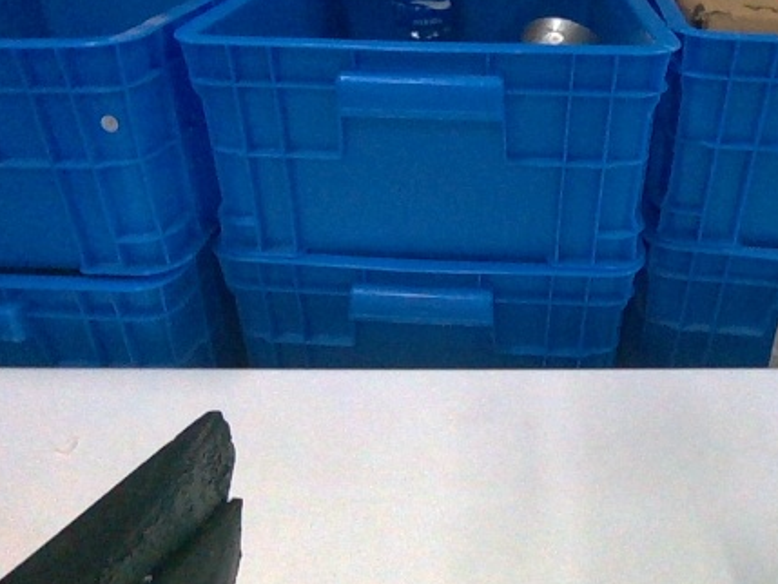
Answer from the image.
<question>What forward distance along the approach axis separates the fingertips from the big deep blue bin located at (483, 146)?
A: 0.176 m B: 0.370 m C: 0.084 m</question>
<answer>B</answer>
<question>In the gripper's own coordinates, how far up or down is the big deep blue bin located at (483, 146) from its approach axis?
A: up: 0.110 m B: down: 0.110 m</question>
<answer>B</answer>
